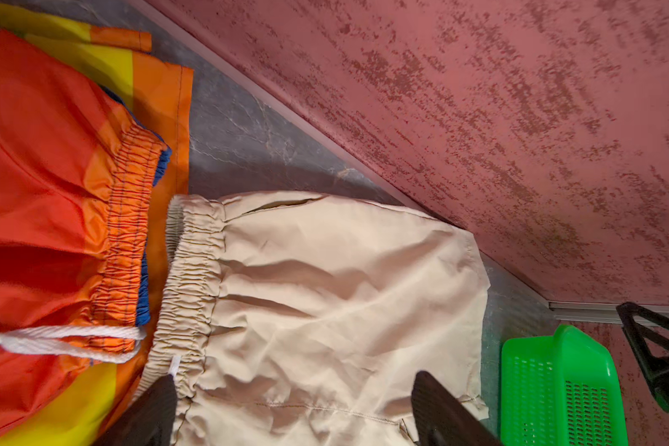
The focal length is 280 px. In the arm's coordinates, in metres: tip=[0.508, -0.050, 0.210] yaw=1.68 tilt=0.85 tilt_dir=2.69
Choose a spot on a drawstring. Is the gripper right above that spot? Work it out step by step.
Drawstring: at (31, 340)
Where the gripper would land: (186, 336)
Error right in the image: about -0.091 m
Error up in the image: about 0.008 m
Image right, in the arm's axes = (cos(yaw), sin(yaw)) = (cos(1.68), sin(1.68)) = (-0.109, 0.994)
Image up, in the arm's axes = (-sin(yaw), cos(yaw)) = (-0.994, -0.109)
Move = error right * image right + error up * image up = -0.091 * (-0.109, 0.994) + 0.008 * (-0.994, -0.109) = (0.002, -0.091) m
New position = tip + move = (0.508, -0.050) + (0.002, -0.091) = (0.510, -0.141) m
Distance to move = sqrt(0.002^2 + (-0.091)^2) = 0.091 m
Lined up (within 0.02 m)? 0.091 >= 0.02, so no
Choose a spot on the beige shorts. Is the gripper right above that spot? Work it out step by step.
Beige shorts: at (326, 295)
Where the gripper would land: (186, 336)
Error right in the image: about 0.159 m
Error up in the image: about 0.030 m
Image right, in the arm's axes = (cos(yaw), sin(yaw)) = (cos(1.68), sin(1.68)) = (-0.109, 0.994)
Image up, in the arm's axes = (-sin(yaw), cos(yaw)) = (-0.994, -0.109)
Move = error right * image right + error up * image up = 0.159 * (-0.109, 0.994) + 0.030 * (-0.994, -0.109) = (-0.047, 0.155) m
New position = tip + move = (0.508, -0.050) + (-0.047, 0.155) = (0.461, 0.105) m
Distance to move = sqrt((-0.047)^2 + 0.155^2) = 0.162 m
Lined up (within 0.02 m)? 0.162 >= 0.02, so no
